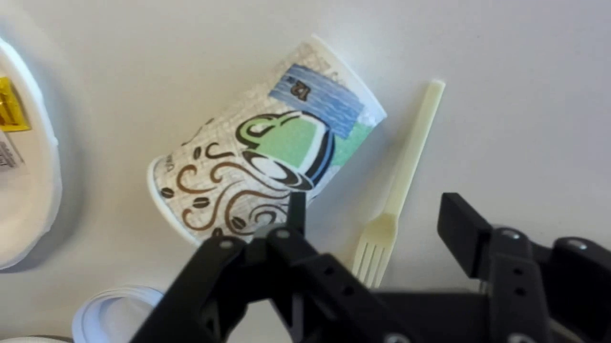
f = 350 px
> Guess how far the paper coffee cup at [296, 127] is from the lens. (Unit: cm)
17.4 centimeters.
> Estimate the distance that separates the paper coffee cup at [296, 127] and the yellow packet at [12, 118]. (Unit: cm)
22.5 centimeters.
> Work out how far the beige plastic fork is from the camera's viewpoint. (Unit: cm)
25.7 centimeters.
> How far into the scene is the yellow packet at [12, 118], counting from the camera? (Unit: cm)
25.5 centimeters.
